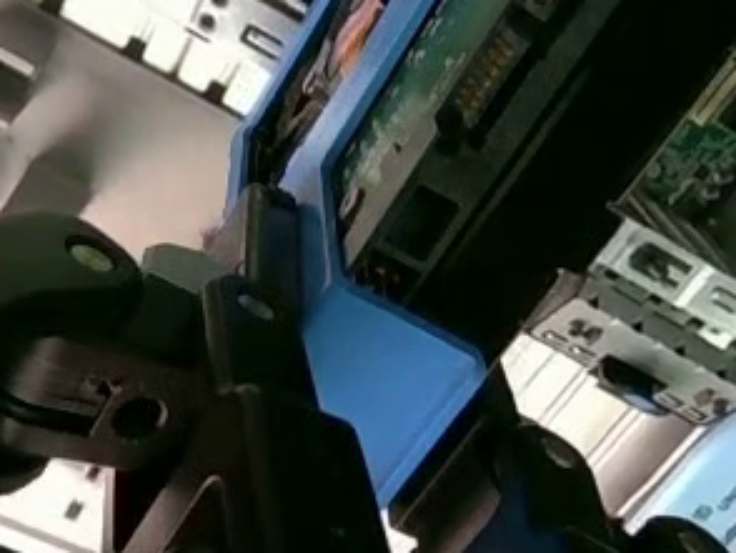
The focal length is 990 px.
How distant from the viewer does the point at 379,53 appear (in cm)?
16.6

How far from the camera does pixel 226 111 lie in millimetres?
451

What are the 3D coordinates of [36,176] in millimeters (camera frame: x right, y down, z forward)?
(-150, -45, 443)

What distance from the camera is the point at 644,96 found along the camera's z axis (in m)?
0.127

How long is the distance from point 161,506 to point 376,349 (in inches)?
1.51

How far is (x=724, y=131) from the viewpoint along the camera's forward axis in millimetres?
460

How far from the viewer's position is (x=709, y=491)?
1.701 feet

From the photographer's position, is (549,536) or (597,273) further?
(597,273)

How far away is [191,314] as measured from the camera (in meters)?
0.117

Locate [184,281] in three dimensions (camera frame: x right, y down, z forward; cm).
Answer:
(-2.4, 0.1, 12.6)

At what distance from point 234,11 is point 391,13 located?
0.353ft

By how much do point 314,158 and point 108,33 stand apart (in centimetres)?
29.6

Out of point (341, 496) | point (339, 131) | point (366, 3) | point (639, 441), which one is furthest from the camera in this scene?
point (639, 441)

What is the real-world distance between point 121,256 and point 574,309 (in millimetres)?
267

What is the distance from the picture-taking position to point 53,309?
3.88 inches

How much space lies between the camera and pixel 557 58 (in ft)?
0.420

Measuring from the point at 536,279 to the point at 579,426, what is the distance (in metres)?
0.429

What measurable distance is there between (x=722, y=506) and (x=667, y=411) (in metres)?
0.174

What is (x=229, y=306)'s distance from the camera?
115 millimetres

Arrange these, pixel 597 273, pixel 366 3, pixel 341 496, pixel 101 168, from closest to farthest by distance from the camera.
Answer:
pixel 341 496 → pixel 366 3 → pixel 597 273 → pixel 101 168

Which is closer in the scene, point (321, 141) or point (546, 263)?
point (546, 263)

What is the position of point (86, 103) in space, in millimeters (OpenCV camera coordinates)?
(-126, -77, 440)
